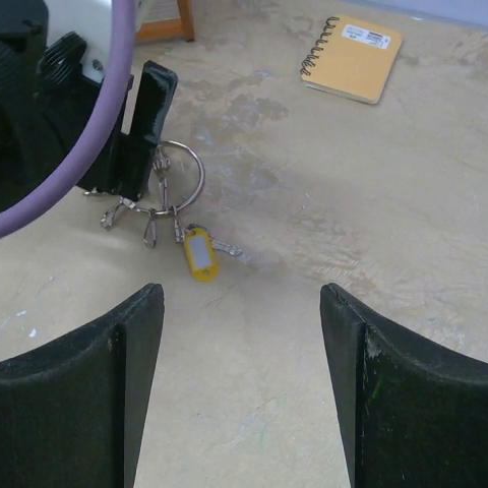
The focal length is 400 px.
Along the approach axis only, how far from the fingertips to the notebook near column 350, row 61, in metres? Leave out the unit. 0.331
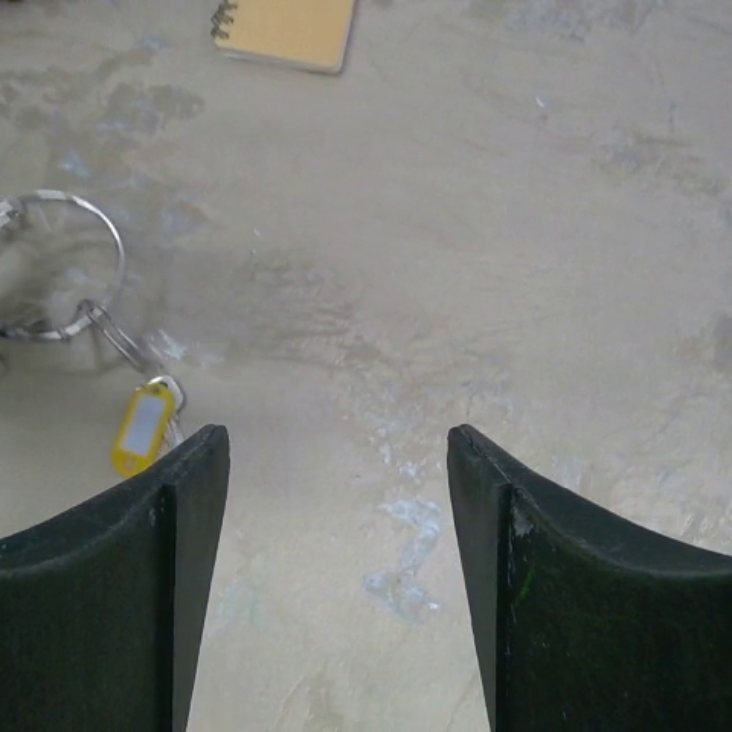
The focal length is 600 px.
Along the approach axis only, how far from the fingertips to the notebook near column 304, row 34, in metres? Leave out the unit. 0.332
